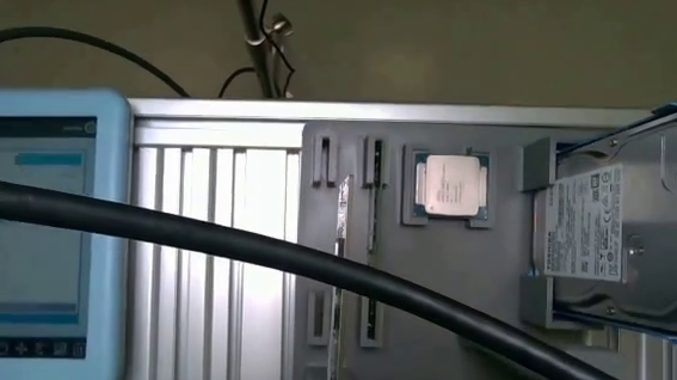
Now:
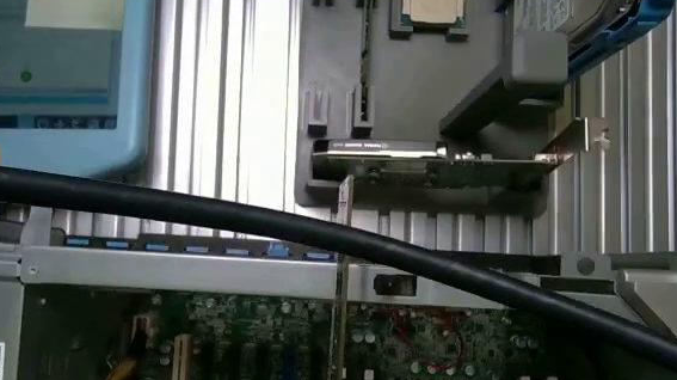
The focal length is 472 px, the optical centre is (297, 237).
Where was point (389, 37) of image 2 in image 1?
[400, 225]
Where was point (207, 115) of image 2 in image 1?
[192, 312]
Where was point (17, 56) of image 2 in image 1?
out of view
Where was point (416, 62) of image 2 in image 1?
[431, 254]
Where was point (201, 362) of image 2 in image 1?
out of view
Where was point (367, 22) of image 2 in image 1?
[374, 208]
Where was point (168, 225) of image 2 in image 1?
out of view
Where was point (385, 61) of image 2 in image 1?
[395, 254]
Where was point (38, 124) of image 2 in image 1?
out of view
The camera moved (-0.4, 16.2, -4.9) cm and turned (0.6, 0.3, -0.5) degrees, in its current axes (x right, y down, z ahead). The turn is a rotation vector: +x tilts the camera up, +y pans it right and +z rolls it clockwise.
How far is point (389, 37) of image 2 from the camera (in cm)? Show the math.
Match in image 1: (400, 225)
Lens distortion: small
With the camera's turn undone = (400, 225) rotated by (-0.6, -0.3, 0.5) degrees = (397, 231)
Parallax in y = 231 − 37 = 194 px
Pixels from centre = 231 − 237 = -6 px
Depth = (focal length × move down − pixels from centre × move ahead) ÷ parallax = (472 × 16.2 − (-6) × (-4.9)) ÷ 194 = (7646.4 − 29.4) ÷ 194 = 7617 ÷ 194 = 39.3 cm
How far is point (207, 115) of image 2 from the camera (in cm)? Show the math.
Match in image 1: (192, 312)
Lens distortion: small
With the camera's turn undone = (192, 312) rotated by (-0.6, -0.3, 0.5) degrees = (189, 316)
Parallax in y = 316 − 115 = 201 px
Pixels from centre = 316 − 237 = 79 px
Depth = (focal length × move down − pixels from centre × move ahead) ÷ parallax = (472 × 16.2 − 79 × (-4.9)) ÷ 201 = (7646.4 − (-387.1)) ÷ 201 = 8033.5 ÷ 201 = 40.0 cm
